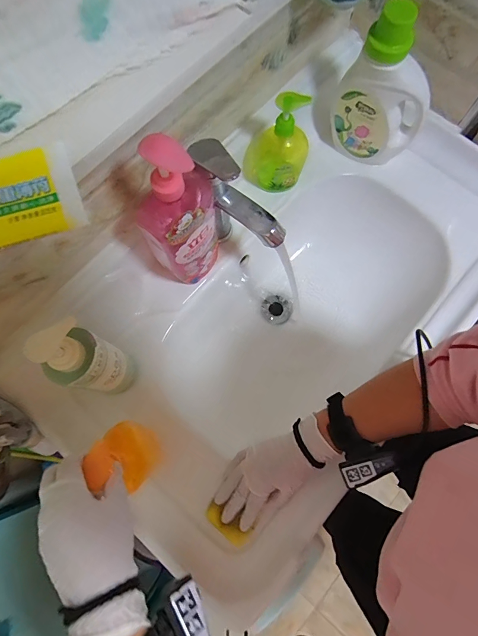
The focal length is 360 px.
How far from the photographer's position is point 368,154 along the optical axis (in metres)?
0.635

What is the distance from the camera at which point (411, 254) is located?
672 millimetres

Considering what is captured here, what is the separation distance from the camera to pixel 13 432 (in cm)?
45.9

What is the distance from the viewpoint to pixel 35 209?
8.71 inches

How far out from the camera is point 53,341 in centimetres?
35.3

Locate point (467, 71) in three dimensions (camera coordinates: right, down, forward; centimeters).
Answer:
(34.7, -37.5, 55.0)

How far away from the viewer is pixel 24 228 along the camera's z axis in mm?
218

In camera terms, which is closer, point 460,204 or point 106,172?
point 106,172

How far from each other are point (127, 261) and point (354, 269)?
1.412ft

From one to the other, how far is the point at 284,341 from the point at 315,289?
12.6cm

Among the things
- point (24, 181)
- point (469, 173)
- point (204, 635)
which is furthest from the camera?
point (469, 173)

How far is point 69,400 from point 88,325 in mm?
112

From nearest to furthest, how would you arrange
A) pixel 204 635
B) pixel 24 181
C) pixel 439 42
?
1. pixel 24 181
2. pixel 204 635
3. pixel 439 42

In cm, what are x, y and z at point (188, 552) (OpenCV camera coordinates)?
(-6.9, 31.9, 48.7)

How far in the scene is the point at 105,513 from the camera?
1.052ft

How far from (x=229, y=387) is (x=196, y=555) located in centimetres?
27.1

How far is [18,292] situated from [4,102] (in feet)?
0.896

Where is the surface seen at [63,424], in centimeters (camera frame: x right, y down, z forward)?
(-25.1, 15.2, 51.7)

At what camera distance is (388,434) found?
43.0cm

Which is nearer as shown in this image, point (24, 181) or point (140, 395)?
point (24, 181)

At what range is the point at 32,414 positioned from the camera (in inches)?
19.96

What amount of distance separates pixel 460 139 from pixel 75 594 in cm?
81.5
